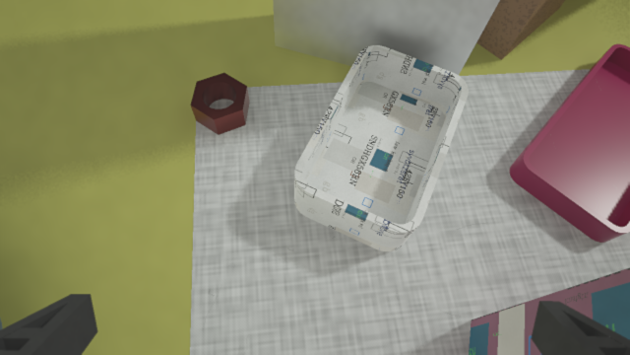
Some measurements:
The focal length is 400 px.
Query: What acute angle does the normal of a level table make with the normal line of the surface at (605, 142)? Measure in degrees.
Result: 0
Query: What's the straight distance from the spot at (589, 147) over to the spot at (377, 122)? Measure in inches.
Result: 6
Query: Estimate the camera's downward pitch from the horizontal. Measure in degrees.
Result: 63
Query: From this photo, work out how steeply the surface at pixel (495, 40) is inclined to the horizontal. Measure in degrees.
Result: 90
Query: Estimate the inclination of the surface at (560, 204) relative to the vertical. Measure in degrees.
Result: 0
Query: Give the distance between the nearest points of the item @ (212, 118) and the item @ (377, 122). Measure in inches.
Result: 2
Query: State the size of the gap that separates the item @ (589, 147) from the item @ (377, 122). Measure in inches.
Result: 2
